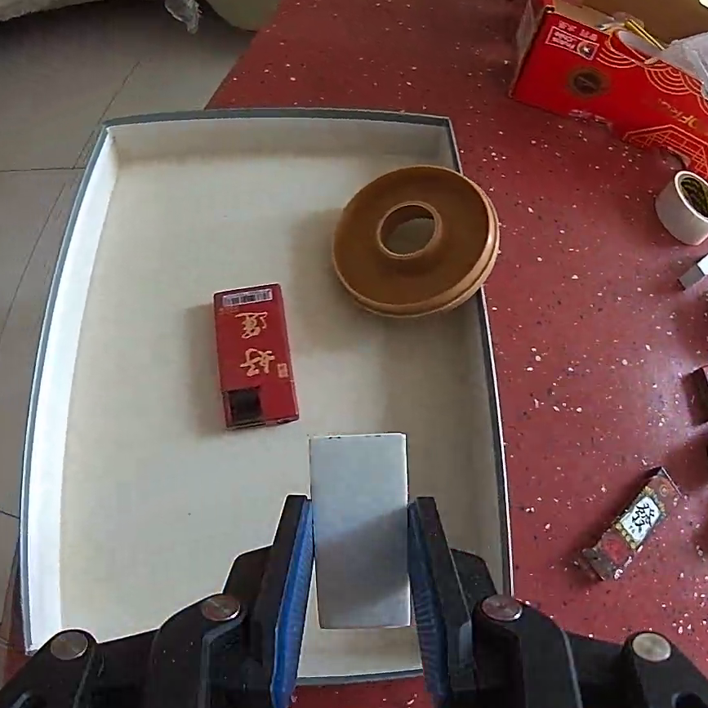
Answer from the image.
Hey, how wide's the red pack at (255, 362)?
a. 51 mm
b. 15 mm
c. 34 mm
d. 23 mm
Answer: c. 34 mm
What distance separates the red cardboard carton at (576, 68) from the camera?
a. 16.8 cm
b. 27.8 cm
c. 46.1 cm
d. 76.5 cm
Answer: b. 27.8 cm
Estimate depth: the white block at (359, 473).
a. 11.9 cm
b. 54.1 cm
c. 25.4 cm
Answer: a. 11.9 cm
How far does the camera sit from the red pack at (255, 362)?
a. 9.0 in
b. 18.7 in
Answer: a. 9.0 in
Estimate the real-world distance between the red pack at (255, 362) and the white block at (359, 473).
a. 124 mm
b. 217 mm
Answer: a. 124 mm
